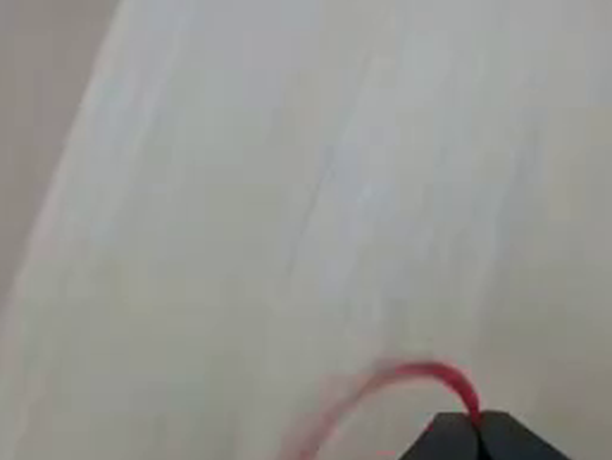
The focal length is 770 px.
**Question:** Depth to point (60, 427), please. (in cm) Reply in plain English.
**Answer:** That's 13 centimeters.

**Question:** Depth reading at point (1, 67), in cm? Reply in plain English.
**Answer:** It's 15 centimeters away.

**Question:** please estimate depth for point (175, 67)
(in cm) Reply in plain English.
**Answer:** Somewhere near 14 centimeters.

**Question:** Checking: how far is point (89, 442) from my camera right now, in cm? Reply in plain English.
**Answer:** The depth is 13 centimeters.

